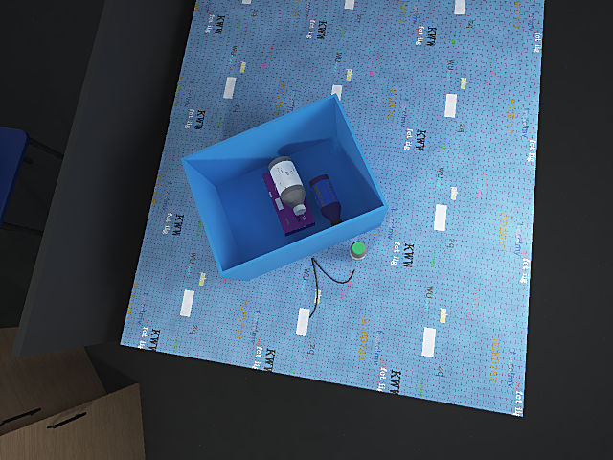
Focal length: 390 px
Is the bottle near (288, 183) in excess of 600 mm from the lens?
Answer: yep
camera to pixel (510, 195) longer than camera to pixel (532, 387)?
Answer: nope
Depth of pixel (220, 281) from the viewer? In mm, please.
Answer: 1079
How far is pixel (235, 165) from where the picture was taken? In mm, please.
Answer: 1046
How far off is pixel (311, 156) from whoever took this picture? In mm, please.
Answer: 1113
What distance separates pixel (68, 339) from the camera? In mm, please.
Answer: 971
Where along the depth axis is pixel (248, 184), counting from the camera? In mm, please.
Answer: 1119
